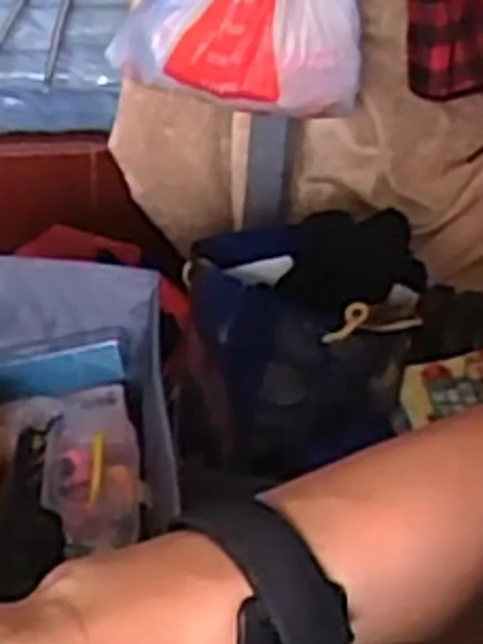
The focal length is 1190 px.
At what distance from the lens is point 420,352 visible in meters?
1.250

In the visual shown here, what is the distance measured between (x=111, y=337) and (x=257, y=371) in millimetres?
130

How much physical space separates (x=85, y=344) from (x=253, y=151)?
0.500 m

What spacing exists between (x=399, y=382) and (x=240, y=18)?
400 mm

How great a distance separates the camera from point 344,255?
1.114 meters

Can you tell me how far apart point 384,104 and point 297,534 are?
1.174m

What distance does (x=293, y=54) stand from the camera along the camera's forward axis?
1.228 m

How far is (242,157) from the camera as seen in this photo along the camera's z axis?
1.504 meters

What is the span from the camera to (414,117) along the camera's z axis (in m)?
1.496

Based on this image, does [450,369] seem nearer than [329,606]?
No

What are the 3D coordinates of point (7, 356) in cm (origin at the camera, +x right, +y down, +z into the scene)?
(-20.2, 3.0, 101.5)

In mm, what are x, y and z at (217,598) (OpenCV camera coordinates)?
(-7, 79, 341)

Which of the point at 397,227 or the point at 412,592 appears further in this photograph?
the point at 397,227

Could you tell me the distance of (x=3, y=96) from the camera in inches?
58.96

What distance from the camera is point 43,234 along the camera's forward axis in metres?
1.543

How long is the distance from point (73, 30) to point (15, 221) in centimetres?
25.5

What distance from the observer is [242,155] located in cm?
149.7

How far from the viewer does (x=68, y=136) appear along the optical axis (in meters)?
1.547

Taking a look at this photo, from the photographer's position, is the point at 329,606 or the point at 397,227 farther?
the point at 397,227

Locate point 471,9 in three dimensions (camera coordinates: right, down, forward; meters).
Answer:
(0.265, -0.363, 1.405)
